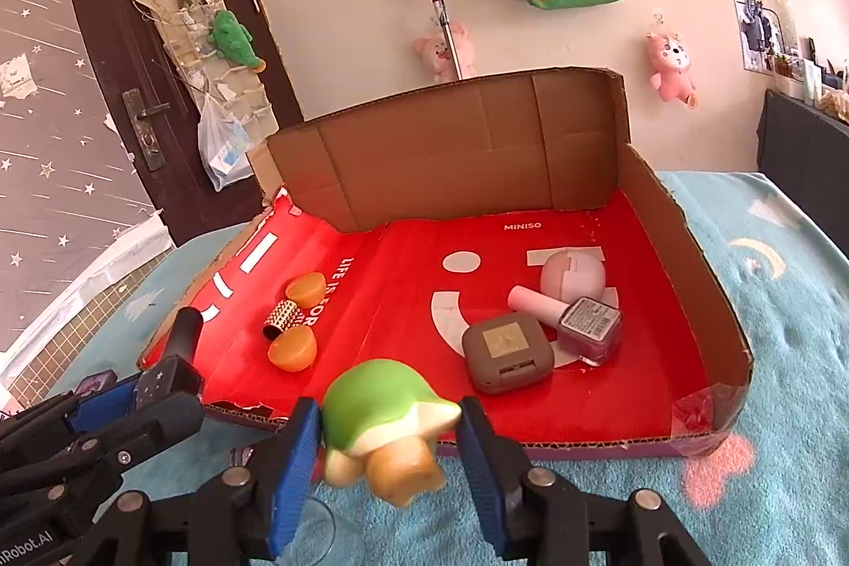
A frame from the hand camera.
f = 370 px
Depth of the green turtle toy seen at [384, 420] from the viewer?

about 0.100 meters

Could a parallel gripper set to 0.024 meters close around the green turtle toy seen at [384, 420]? (yes/no)

no

If you measured straight from the brown compact seen at [509, 354] to the green turtle toy seen at [384, 420] with a ruler, what would you get?

about 0.116 meters

